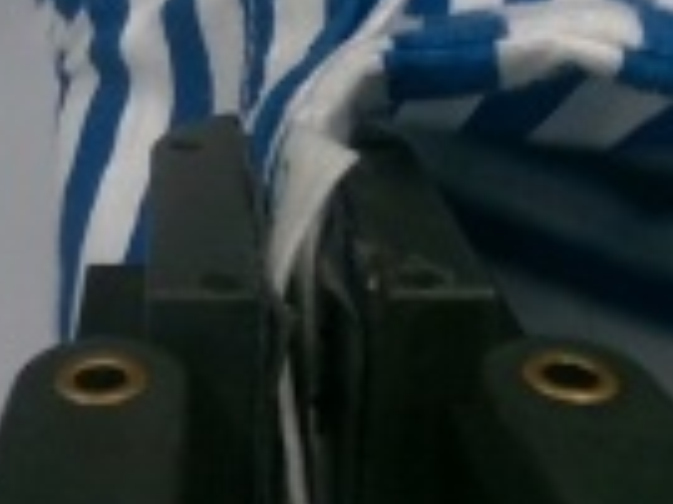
Q1. depth of point <585, 481>
Answer in a sentence.
A1. The range from the camera to point <585, 481> is 6.5 centimeters.

Q2. what depth is point <575, 426> at
Answer in a sentence.
A2. Point <575, 426> sits 7.0 centimeters from the camera.

Q3. Between point <496, 456> and point <371, 122>, which is at greater depth? Answer in a sentence.
A3. Checking point <496, 456> against point <371, 122>, the farther from the camera turns out to be point <371, 122>.

Q4. What's the distance to point <426, 386> from the camera position? Answer in a sentence.
A4. Along the camera's viewing axis, point <426, 386> is 8.0 centimeters out.

Q5. distance camera point <132, 396>
Answer in a sentence.
A5. The distance between the lens and point <132, 396> is 6.9 centimeters.

